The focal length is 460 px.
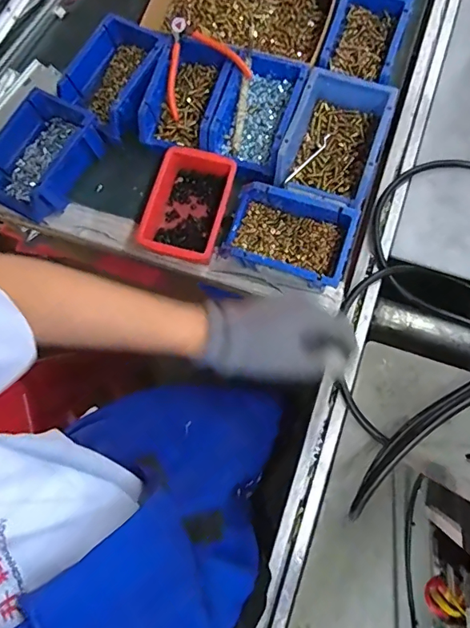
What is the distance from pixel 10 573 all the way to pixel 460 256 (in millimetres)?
609

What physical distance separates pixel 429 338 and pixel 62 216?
542 millimetres

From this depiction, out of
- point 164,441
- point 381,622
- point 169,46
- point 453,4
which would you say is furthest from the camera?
point 453,4

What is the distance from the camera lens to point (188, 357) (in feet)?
1.298

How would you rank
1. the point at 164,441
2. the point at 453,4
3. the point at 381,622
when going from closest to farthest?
the point at 164,441, the point at 381,622, the point at 453,4

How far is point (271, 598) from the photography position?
0.584 metres

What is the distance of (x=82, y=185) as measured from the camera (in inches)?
26.53

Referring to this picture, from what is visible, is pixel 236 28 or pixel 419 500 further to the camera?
pixel 236 28

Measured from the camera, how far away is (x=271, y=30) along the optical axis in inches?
26.65

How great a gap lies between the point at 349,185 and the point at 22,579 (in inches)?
21.38

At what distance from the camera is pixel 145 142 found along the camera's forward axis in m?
0.643

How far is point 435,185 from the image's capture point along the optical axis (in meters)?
0.631

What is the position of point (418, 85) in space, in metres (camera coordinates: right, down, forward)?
(0.292, -0.364, 0.671)

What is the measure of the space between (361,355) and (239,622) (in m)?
0.325

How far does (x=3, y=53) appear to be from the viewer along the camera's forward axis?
0.726 metres

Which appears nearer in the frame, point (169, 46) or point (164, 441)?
point (164, 441)

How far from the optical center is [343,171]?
619mm

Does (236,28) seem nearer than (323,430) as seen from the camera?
No

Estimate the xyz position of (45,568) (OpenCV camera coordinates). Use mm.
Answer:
(-86, 116, 236)

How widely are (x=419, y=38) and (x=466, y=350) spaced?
1.636 feet

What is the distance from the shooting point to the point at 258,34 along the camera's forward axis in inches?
26.57

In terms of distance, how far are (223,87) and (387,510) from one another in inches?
23.21

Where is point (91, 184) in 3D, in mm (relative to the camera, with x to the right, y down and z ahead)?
(-203, -189, 672)
